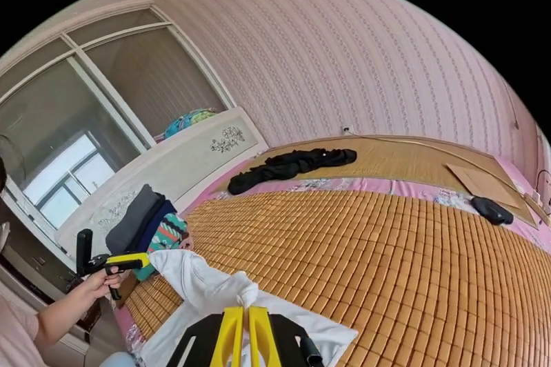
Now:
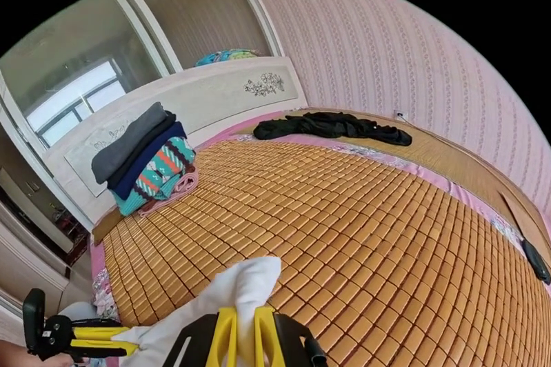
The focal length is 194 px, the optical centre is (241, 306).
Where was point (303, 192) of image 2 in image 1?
[272, 237]
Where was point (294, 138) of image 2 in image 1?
[260, 187]
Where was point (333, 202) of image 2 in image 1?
[294, 239]
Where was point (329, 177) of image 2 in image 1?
[289, 218]
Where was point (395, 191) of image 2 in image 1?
[341, 213]
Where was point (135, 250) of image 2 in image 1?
[157, 306]
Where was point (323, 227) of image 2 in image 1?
[289, 260]
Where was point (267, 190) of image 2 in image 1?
[246, 242]
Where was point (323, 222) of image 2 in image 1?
[289, 256]
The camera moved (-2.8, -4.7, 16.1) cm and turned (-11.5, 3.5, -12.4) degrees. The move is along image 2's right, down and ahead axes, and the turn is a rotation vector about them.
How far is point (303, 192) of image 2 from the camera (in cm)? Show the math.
Same point in image 1: (272, 237)
Lens distortion: too large to triangulate
Depth by eye ≈ 44.0 cm
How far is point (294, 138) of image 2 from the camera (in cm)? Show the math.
Same point in image 1: (260, 187)
Lens distortion: too large to triangulate
Depth by eye ≈ 68.5 cm
